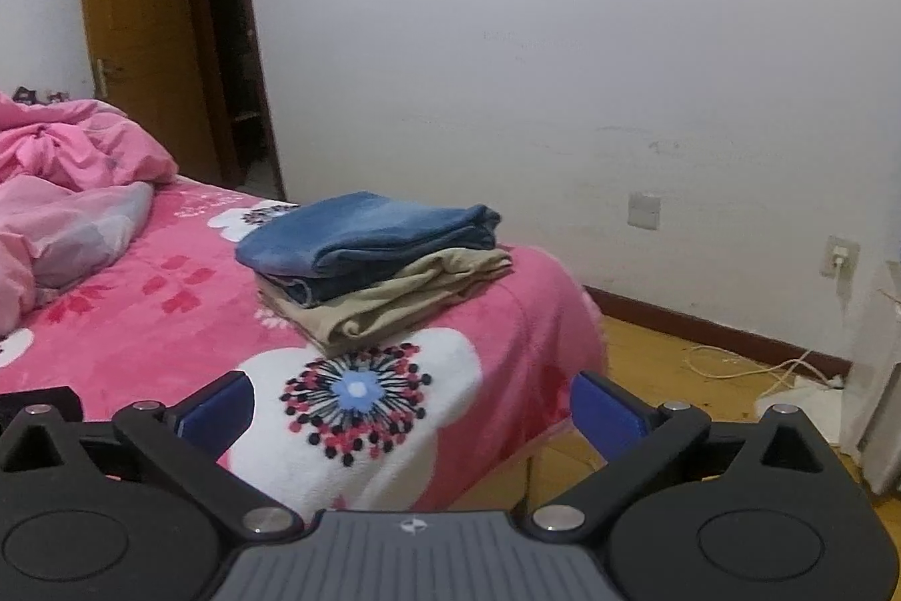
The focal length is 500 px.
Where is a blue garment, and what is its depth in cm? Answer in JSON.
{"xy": [365, 233], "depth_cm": 48.8}
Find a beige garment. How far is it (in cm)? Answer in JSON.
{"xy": [405, 300], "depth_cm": 46.9}
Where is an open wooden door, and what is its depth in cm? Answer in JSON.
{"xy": [139, 20], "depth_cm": 207.3}
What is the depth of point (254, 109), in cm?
308.5
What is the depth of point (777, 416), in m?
0.074
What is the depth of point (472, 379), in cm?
43.6
